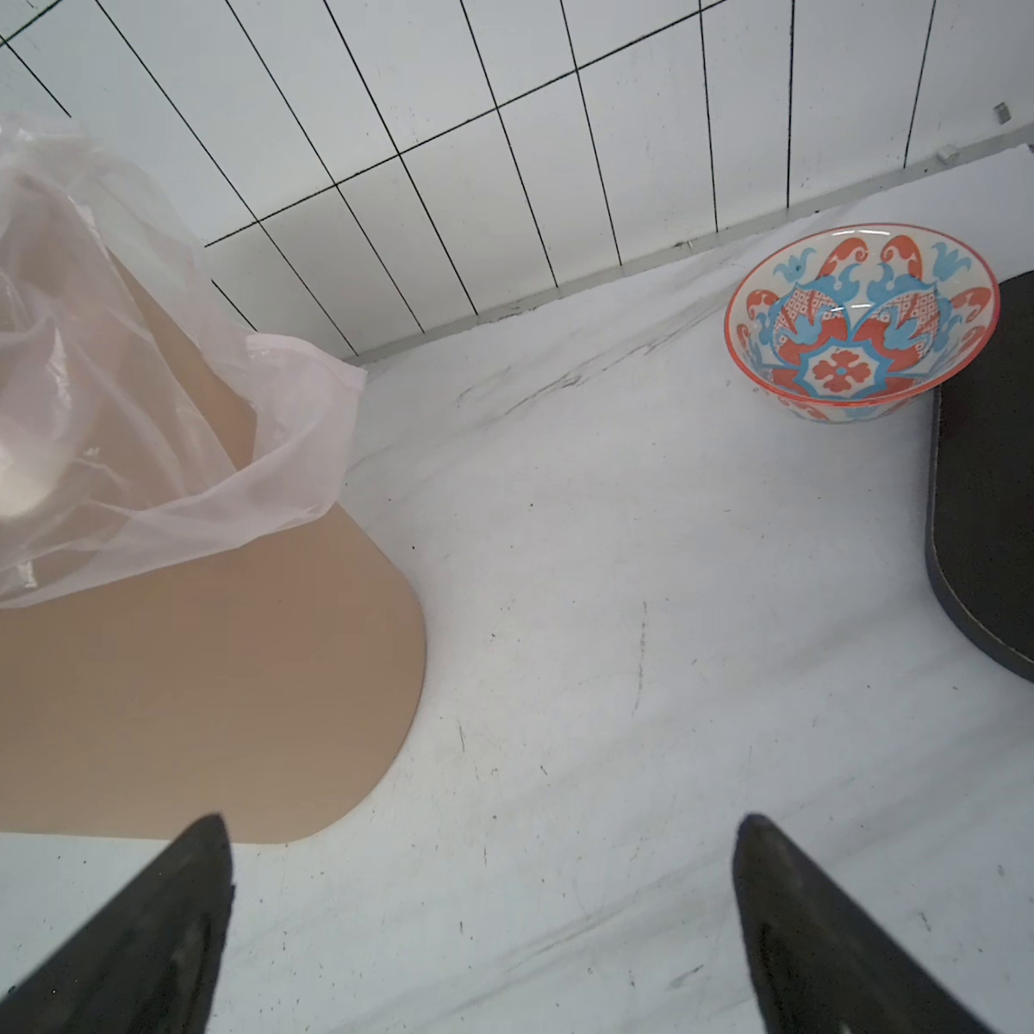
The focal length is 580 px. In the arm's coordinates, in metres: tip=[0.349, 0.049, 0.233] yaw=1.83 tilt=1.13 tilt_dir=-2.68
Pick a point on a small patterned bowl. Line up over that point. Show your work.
Small patterned bowl: pixel (850, 328)
Spot straight below the gripper: (669, 922)
Error right in the picture ~ 0.161 m
Error up in the picture ~ 0.283 m
Picture right, in the arm's axes = (cos(yaw), sin(yaw)) = (cos(1.83), sin(1.83)) = (-0.256, 0.967)
Picture up, in the arm's axes = (-sin(yaw), cos(yaw)) = (-0.967, -0.256)
Move = error right * picture right + error up * picture up = 0.161 * (-0.256, 0.967) + 0.283 * (-0.967, -0.256) = (-0.315, 0.083) m
Target = tip + move = (0.349, 0.049) + (-0.315, 0.083) = (0.034, 0.132) m
Distance to move = sqrt((-0.315)**2 + 0.083**2) = 0.326 m
Lined up before the move (within 0.02 m)? 0.326 >= 0.02, so no
